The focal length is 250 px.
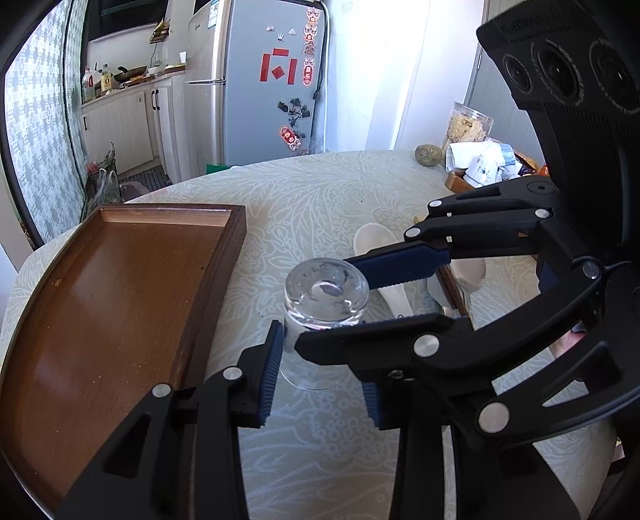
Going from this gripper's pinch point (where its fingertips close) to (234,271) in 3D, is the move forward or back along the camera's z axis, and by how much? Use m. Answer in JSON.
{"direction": "forward", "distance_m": 0.051}

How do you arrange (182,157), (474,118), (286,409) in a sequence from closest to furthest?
(286,409), (474,118), (182,157)

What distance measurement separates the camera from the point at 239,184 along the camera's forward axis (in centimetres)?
28.0

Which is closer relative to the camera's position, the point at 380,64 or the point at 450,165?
the point at 450,165

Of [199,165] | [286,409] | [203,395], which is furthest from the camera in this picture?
[199,165]

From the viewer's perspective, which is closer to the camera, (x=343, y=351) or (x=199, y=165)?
(x=343, y=351)

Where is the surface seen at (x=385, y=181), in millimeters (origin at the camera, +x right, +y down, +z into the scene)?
(99, -122, 334)

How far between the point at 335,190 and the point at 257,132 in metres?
0.604

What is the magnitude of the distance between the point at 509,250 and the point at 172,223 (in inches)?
9.72

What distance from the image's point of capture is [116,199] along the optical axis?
1.118 m

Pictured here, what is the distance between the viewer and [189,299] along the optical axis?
5.80 inches

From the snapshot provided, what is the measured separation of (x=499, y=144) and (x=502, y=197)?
1.379 feet

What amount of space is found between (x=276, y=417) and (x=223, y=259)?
106mm

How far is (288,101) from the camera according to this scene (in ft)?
2.337

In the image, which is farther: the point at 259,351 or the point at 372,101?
the point at 372,101

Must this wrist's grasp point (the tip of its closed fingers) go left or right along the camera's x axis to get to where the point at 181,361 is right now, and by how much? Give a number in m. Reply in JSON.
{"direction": "left", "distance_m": 0.066}

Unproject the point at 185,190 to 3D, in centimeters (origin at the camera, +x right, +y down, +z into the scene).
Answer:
(-16.4, -9.2, 26.1)

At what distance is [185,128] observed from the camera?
2.779ft

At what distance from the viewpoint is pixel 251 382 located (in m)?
0.072

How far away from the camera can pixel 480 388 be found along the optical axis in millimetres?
42

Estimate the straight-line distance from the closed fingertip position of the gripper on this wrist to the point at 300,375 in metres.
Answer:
0.030

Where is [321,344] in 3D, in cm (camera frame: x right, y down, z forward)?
(0.1, 2.7, 8.0)

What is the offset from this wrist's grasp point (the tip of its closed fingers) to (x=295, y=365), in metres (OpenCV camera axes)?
(-0.013, 0.024, 0.005)

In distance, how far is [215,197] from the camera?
0.255m

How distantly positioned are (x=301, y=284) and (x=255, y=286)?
90mm

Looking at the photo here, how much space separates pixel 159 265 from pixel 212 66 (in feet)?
2.202

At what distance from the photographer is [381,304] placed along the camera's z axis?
175 millimetres
